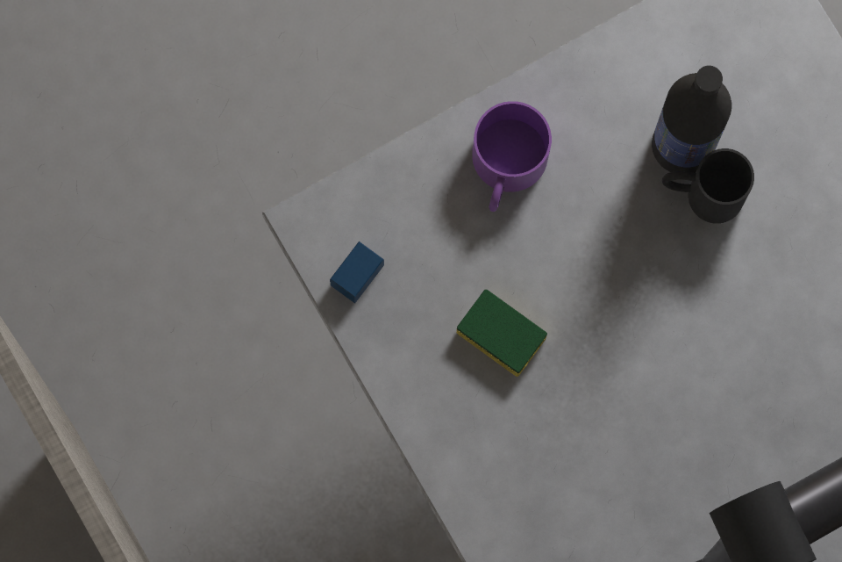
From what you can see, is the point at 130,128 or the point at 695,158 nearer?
the point at 695,158

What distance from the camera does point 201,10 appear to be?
173.10 inches

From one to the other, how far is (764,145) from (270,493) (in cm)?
99.0

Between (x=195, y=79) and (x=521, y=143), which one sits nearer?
(x=521, y=143)

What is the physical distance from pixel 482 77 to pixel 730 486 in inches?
40.00

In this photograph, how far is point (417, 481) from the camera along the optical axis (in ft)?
11.69

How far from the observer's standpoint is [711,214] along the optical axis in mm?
3586

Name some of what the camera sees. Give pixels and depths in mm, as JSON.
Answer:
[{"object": "block", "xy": [357, 272], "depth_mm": 3569}, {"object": "bottle", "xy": [691, 120], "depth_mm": 3433}]

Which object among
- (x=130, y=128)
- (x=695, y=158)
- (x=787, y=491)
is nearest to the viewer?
(x=787, y=491)

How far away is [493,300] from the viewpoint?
3571 millimetres

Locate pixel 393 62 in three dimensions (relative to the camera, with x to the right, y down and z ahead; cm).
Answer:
(-4.0, -31.6, 438.5)

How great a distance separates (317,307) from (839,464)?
3.047ft

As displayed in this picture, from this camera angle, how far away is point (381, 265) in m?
3.59

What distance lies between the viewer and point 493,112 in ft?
11.77

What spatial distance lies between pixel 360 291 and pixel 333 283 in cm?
3.4

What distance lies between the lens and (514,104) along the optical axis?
3572mm

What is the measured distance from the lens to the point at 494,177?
140.98 inches

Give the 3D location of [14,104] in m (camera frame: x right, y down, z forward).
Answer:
(-0.587, -0.255, 4.366)
